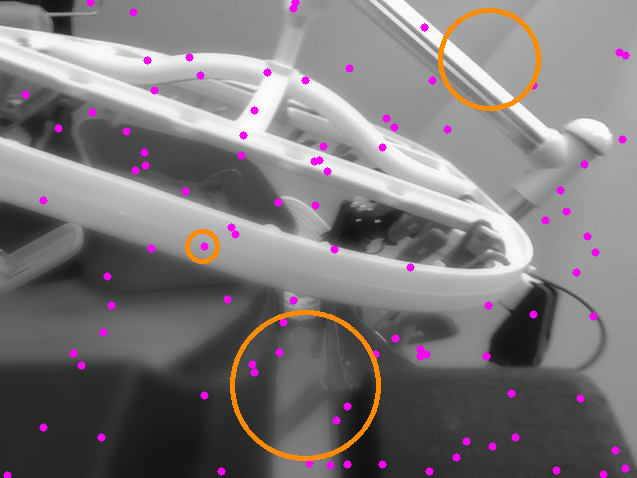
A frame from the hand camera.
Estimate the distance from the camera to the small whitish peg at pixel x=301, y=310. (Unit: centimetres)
13.1
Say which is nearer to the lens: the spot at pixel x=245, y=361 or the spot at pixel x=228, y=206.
spot at pixel x=245, y=361
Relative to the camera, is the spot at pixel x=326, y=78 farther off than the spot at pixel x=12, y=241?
Yep.
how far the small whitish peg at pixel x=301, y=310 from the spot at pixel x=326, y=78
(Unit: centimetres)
81.5
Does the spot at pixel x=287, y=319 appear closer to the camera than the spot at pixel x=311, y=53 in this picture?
Yep.
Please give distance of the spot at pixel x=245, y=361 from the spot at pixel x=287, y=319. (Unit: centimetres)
5.3
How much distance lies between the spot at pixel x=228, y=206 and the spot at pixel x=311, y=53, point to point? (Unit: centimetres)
36.2
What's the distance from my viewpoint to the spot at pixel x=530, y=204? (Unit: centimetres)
29.6
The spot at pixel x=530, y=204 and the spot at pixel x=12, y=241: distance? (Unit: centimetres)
62.4
